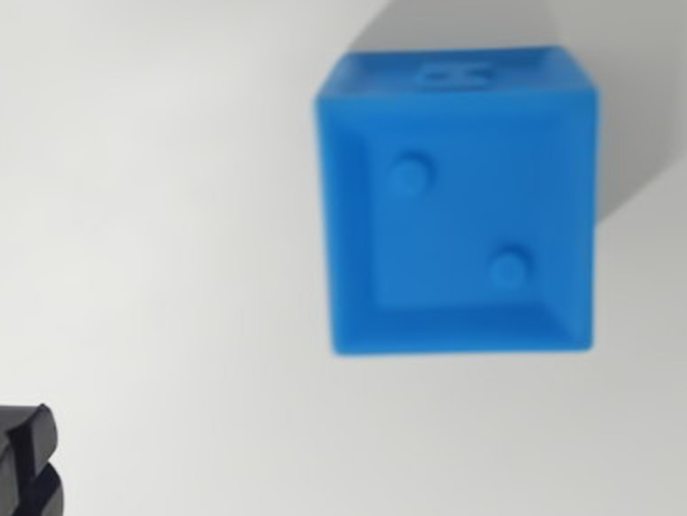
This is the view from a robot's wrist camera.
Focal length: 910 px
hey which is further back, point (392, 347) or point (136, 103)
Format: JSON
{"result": "point (136, 103)"}
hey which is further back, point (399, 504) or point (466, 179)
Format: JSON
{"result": "point (399, 504)"}
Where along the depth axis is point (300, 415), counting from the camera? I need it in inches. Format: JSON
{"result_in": 9.8}
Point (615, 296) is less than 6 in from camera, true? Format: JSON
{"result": false}
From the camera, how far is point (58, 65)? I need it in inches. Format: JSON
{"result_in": 8.8}
